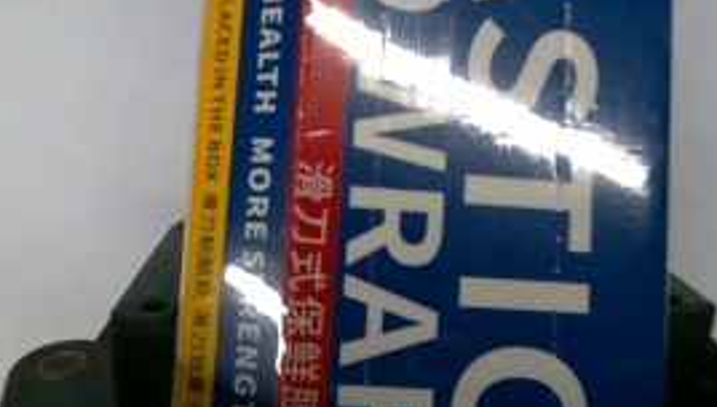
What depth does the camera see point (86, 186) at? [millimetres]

Approx. 120 millimetres

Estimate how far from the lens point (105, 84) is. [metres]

Approx. 0.121 metres

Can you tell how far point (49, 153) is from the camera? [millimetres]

Approx. 120 millimetres

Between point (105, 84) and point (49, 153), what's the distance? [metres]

Approx. 0.019 metres

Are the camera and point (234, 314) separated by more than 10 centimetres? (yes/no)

No

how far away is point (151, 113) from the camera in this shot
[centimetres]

Approx. 12.1 centimetres

